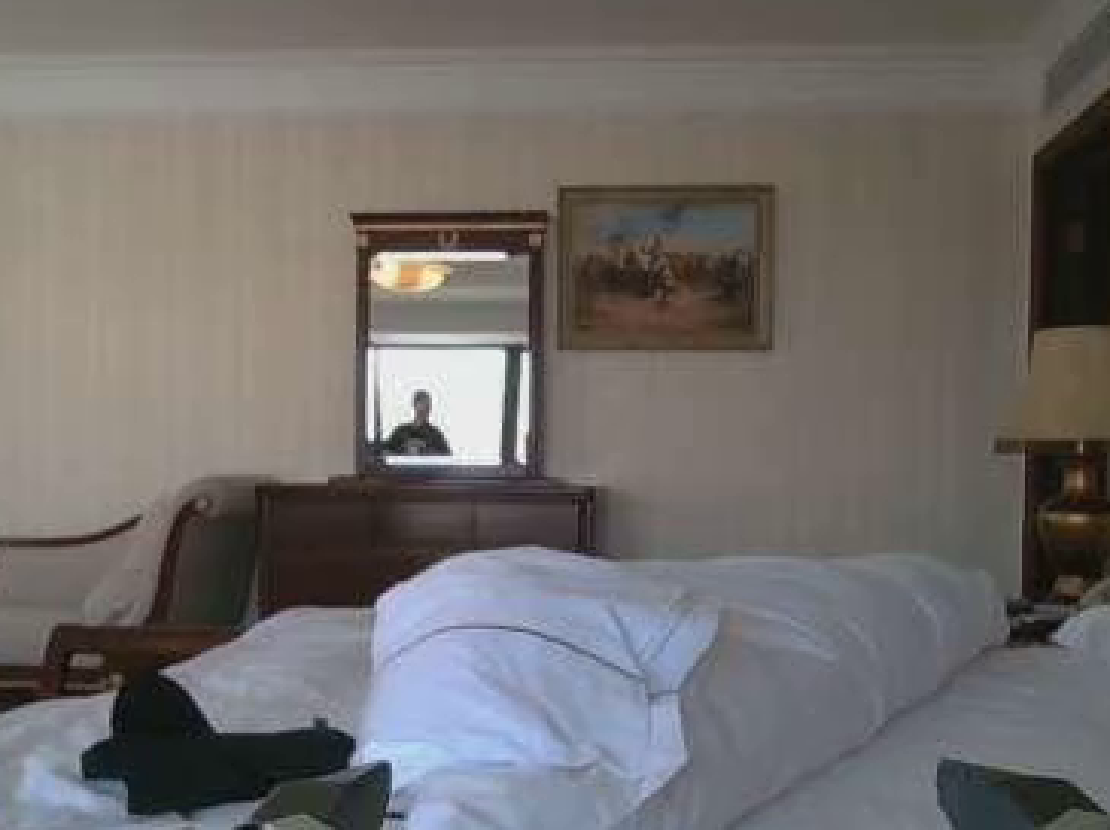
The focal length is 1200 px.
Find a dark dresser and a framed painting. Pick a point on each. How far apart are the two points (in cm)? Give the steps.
Dark dresser: at (342, 539), depth ≈ 410.2 cm
Framed painting: at (667, 266), depth ≈ 447.6 cm
Difference in the image plane ≈ 151.9 cm
Depth difference = 447.6 - 410.2 = 37.4 cm
Distance = √(difference in the image plane² + depth difference²) = √(151.9² + 37.4²) = 156.4 cm
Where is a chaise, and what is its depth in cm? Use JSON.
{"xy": [202, 539], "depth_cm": 400.0}
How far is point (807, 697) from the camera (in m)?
1.426
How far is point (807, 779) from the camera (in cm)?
144.2
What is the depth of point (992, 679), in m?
2.095
